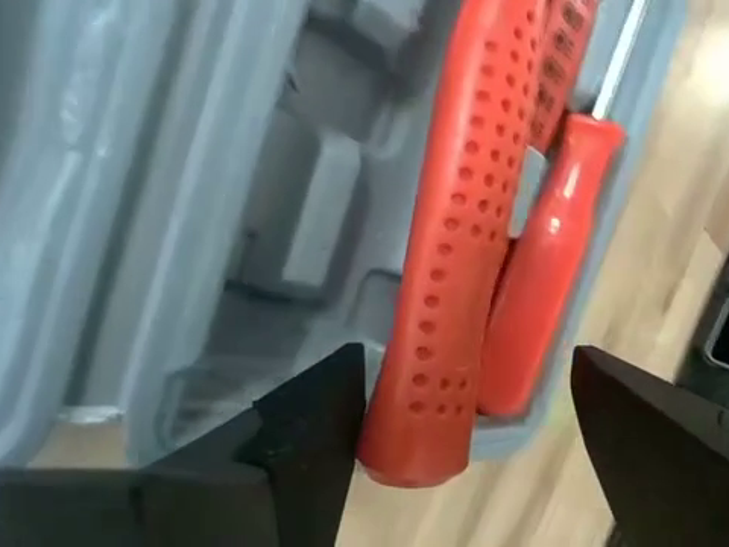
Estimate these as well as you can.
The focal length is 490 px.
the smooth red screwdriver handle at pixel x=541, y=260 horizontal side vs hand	right
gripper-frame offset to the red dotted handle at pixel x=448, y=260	left 1 cm, up 3 cm, back 1 cm
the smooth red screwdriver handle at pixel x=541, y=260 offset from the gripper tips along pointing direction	3 cm
